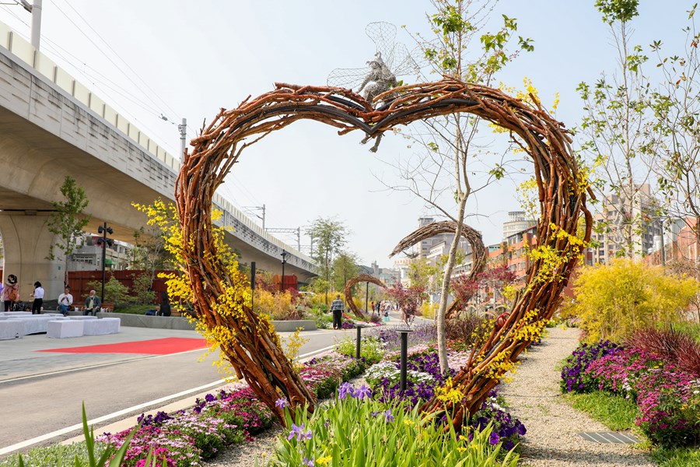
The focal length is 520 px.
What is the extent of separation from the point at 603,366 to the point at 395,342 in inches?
247

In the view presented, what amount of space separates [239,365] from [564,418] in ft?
13.7

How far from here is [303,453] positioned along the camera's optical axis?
2.97 metres

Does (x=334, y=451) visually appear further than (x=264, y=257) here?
No

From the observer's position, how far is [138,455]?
12.9 feet

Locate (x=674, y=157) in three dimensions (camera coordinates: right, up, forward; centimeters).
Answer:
(540, 126, 869)

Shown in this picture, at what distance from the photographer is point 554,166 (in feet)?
13.5

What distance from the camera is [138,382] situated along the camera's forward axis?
8.80 m

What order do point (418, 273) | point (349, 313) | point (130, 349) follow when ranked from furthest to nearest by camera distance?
1. point (418, 273)
2. point (349, 313)
3. point (130, 349)

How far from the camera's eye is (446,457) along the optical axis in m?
2.82

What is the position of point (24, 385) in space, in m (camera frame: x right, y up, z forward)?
(-5.08, -2.37, 8.16)

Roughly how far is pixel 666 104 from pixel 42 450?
35.6ft

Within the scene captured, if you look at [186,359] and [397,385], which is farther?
[186,359]

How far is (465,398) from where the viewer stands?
426 cm

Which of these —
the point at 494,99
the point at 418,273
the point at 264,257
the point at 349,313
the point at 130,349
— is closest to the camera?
the point at 494,99

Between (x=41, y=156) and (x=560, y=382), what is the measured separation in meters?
20.4

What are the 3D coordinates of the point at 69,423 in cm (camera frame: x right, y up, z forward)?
(-317, -214, 591)

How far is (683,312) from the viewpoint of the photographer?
550 inches

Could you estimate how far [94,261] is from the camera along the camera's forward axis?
234 ft

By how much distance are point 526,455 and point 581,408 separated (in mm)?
2546

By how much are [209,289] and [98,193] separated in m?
24.5

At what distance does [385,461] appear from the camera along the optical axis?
2617 mm

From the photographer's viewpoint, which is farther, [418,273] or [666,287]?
[418,273]
